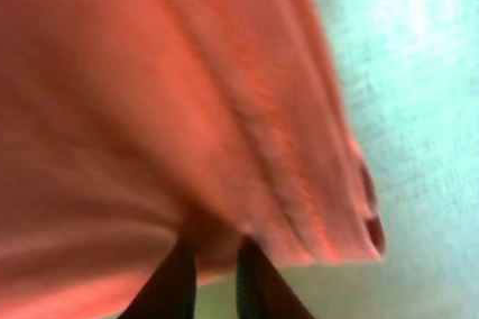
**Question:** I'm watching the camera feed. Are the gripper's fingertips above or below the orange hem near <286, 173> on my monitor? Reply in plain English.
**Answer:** The gripper's fingertips appear below the orange hem near <286, 173> in the picture.

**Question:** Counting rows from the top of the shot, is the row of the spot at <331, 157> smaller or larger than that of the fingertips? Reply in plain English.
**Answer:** The row number is smaller for the spot at <331, 157>.

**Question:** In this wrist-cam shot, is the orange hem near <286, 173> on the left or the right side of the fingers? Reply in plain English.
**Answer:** I'm going with right.

